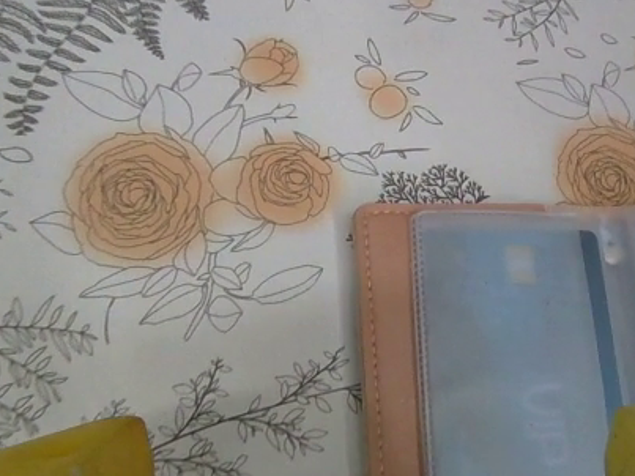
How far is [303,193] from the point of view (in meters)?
0.182

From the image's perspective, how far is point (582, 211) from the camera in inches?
7.40

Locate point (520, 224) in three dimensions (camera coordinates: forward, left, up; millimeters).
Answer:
(174, -59, 4)

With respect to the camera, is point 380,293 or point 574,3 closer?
point 380,293

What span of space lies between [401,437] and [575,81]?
5.19 inches

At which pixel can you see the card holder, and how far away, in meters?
(599,391), 0.163 meters

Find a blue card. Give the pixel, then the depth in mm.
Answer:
(596, 314), 169 mm

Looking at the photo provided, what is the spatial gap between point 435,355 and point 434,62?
0.097m

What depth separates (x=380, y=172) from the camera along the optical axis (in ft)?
0.611

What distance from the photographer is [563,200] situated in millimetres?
189

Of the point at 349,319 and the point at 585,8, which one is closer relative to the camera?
the point at 349,319

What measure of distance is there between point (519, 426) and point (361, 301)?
0.053 meters

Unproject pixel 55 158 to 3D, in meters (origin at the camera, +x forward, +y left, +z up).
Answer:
(0.179, 0.074, 0.023)

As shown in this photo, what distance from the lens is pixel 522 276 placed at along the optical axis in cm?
17.0

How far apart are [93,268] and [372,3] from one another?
12.2cm

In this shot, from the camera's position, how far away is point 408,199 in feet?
0.610

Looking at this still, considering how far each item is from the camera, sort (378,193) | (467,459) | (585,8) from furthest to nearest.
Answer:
(585,8), (378,193), (467,459)

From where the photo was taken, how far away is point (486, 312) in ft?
0.547

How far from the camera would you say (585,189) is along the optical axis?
0.191m
